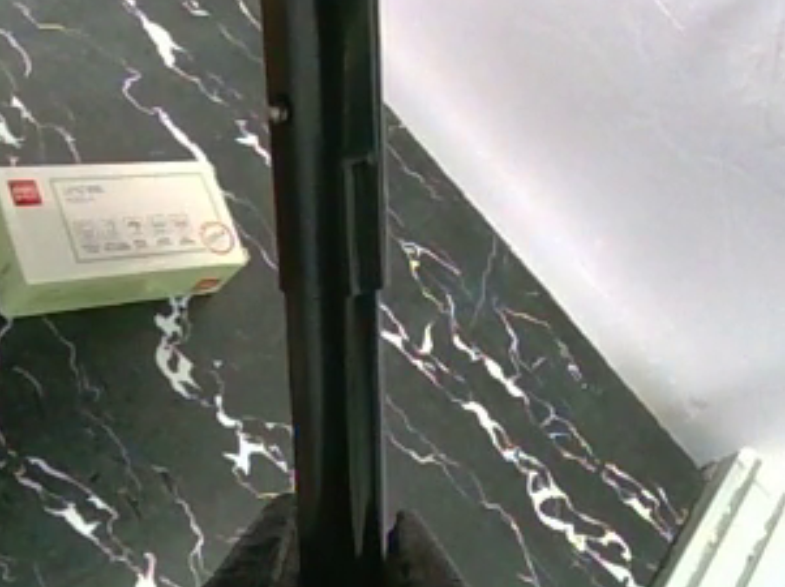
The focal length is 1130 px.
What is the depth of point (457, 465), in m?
0.600
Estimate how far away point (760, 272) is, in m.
0.650
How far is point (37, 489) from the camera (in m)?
0.467
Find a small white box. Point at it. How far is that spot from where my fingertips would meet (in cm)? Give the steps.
Where the fingertips would meet: at (345, 526), depth ≈ 14.9 cm
Small white box: at (103, 236), depth ≈ 49.2 cm
Ahead = object depth − fingertip depth = 49.2 − 14.9 = 34.3 cm
Right of the fingertips ≈ -11.1 cm
Down from the fingertips ≈ -8.6 cm
Straight-line distance = √(ahead² + right² + down²) = √(34.3² + (-11.1)² + (-8.6)²) = 37.1 cm
